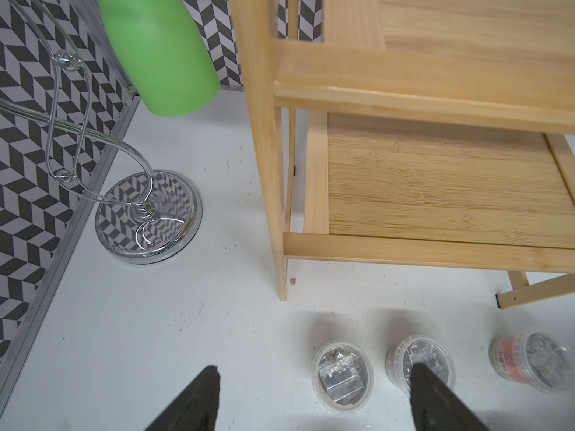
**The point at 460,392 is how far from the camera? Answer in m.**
about 0.309 m

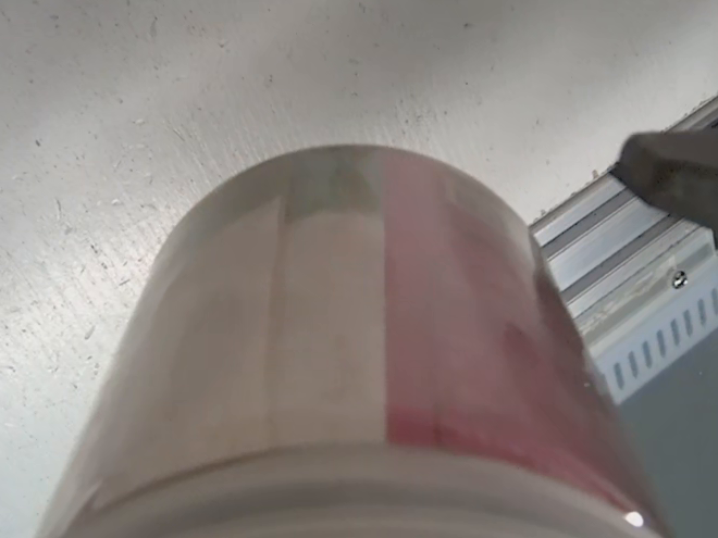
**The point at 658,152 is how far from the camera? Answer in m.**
about 0.110 m

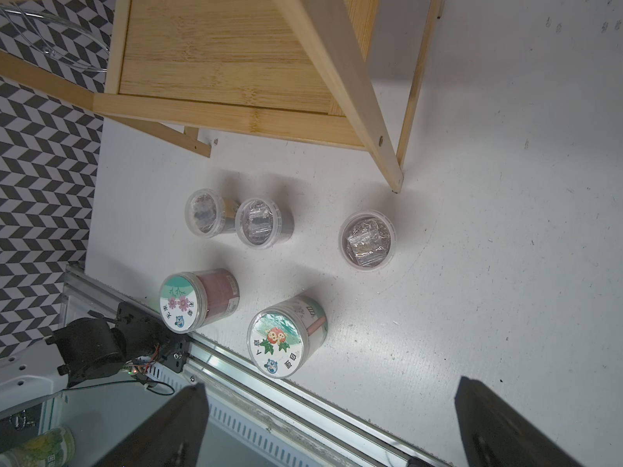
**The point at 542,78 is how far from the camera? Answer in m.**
about 0.295 m

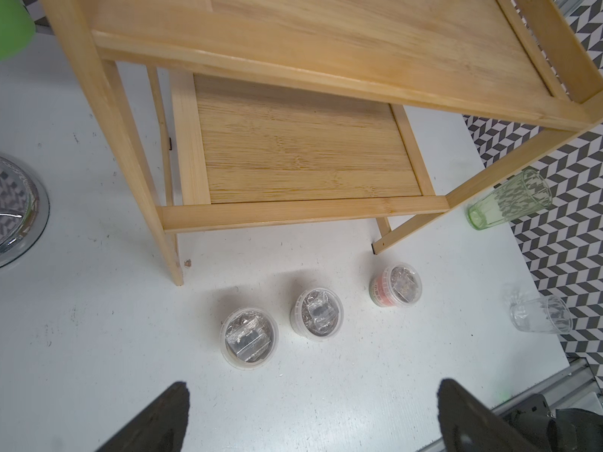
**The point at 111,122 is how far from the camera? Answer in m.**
about 0.116 m

